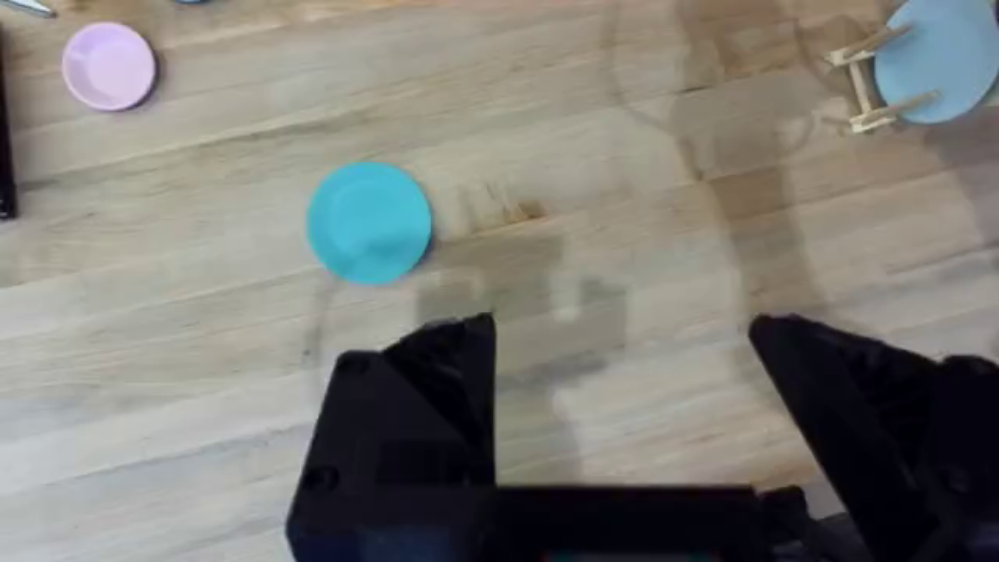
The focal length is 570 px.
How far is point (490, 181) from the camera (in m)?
0.551
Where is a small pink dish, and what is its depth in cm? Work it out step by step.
Pixel: (110, 61)
Endpoints: (63, 66), (155, 66)
Apparent span = 155 - 63 = 92 px
Real span ~ 8.0 cm
Depth = focal length * real span / apparent span = 570 * 8.0 / 92 = 49.6 cm
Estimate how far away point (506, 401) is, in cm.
55.2
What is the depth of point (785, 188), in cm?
57.0
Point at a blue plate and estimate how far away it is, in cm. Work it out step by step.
Pixel: (369, 209)
Endpoints: (308, 223), (431, 223)
Apparent span = 431 - 308 = 123 px
Real span ~ 11.6 cm
Depth = focal length * real span / apparent span = 570 * 11.6 / 123 = 53.8 cm
